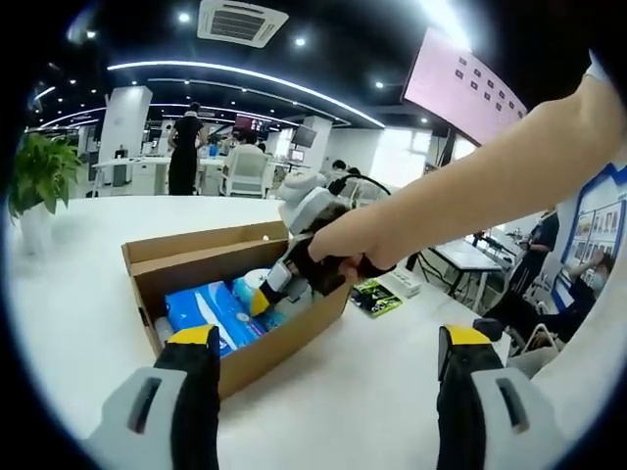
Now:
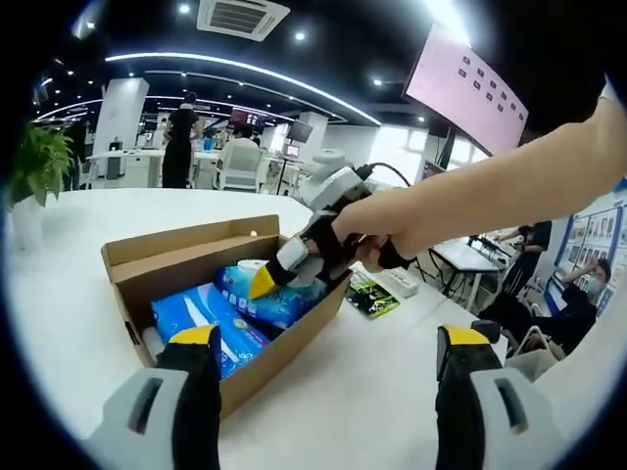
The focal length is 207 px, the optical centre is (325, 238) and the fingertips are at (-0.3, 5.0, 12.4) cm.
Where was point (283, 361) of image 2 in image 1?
[286, 353]
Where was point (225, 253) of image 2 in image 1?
[234, 254]
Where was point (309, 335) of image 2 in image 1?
[312, 330]
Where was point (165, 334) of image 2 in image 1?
[175, 323]
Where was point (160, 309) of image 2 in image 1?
[172, 302]
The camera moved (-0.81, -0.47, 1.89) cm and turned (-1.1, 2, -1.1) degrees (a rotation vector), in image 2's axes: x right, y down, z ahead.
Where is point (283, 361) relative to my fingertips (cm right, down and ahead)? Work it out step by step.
Match in image 1: (286, 353)
Lens distortion: too large to triangulate
Estimated depth ≈ 20.3 cm
Right of the camera ≈ -4.9 cm
Down from the camera ≈ 14.2 cm
Offset = (right, down, depth) - fingertips = (-4.9, 14.2, 20.3) - (-0.3, 5.0, 12.4) = (-4.6, 9.2, 7.9) cm
Is that point where the fingertips would close? no
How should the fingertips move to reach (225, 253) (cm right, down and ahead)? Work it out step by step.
Match in image 1: (234, 254)
Lens distortion: small
Corrected for the turn = (234, 254) rotated by (1.1, -2, 1.1) degrees = (225, 248)
Shift in y = 248 - 253 = -5 px, too small to triangulate
Estimated depth ≈ 26.5 cm
Right of the camera ≈ -14.0 cm
Down from the camera ≈ 2.1 cm
Offset = (right, down, depth) - fingertips = (-14.0, 2.1, 26.5) - (-0.3, 5.0, 12.4) = (-13.7, -2.9, 14.1) cm
Is that point where the fingertips would close? no
